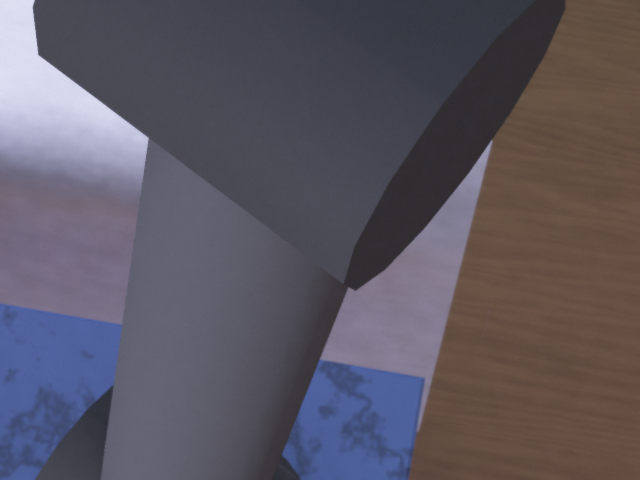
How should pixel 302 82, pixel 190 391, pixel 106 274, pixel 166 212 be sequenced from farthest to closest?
1. pixel 106 274
2. pixel 190 391
3. pixel 166 212
4. pixel 302 82

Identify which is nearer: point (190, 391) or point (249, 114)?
point (249, 114)

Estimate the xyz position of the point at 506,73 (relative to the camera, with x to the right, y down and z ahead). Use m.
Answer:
(0.047, -0.042, 0.358)

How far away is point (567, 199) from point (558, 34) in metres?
0.190

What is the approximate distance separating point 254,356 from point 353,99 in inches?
5.84

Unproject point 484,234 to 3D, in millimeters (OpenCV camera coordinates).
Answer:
(172, -6, 1479)

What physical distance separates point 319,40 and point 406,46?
20mm

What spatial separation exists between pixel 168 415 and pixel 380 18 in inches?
8.44

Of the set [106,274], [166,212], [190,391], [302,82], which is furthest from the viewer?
[106,274]

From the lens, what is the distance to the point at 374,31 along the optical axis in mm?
320

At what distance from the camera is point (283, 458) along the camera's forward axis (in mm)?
775

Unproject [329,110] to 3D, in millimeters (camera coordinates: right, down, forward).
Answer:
(2, -30, 323)

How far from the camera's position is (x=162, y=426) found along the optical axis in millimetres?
502

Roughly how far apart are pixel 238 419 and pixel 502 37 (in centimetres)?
20.9

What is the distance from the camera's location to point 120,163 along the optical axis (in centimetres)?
78.3

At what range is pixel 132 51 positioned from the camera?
34.2cm

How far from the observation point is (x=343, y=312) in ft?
3.318

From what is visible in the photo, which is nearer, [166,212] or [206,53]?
[206,53]

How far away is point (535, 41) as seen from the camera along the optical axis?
1.194ft

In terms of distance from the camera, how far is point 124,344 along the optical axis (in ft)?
1.623

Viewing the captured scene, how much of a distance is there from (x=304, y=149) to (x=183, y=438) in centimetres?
20.3

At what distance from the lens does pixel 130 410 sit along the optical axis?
20.21 inches
